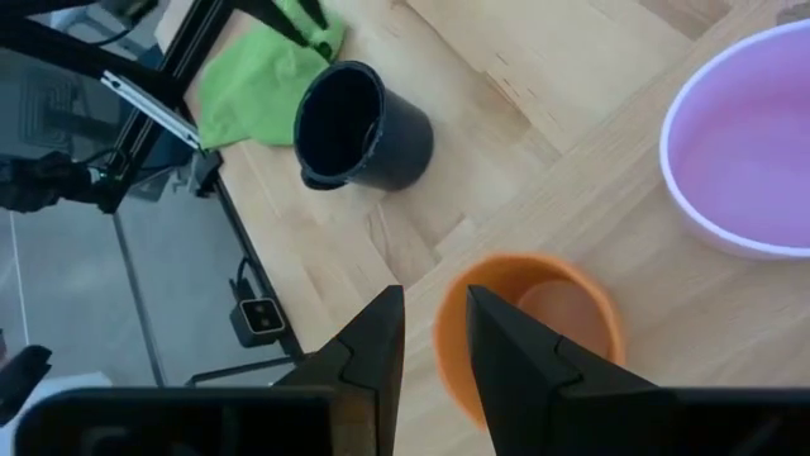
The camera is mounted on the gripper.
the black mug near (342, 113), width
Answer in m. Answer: 0.120
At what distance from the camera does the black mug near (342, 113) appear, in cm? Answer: 37.3
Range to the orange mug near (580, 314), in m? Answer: 0.253
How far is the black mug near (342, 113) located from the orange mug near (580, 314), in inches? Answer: 10.2
